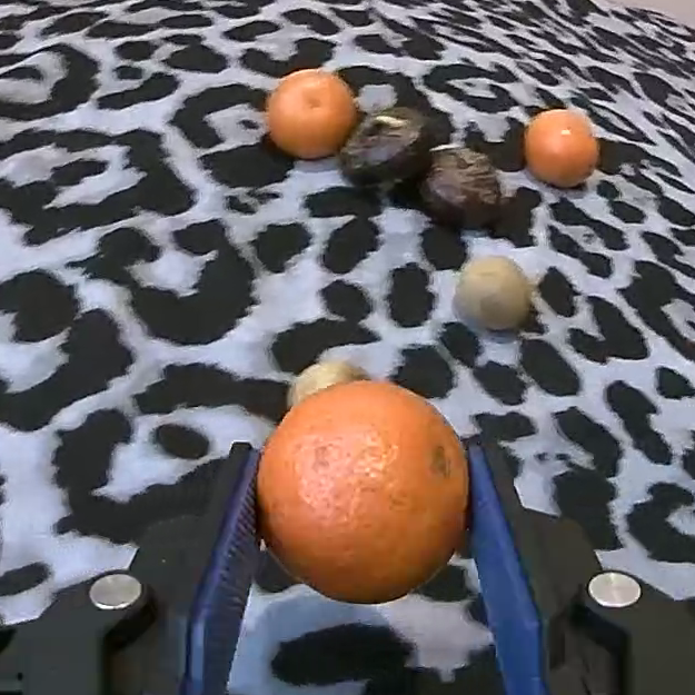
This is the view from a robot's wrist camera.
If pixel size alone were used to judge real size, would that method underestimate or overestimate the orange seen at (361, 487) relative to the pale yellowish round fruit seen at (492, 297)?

overestimate

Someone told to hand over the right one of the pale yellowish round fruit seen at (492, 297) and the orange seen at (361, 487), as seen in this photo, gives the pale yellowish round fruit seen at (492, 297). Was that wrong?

no

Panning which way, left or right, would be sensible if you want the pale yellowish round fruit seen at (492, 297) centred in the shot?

right

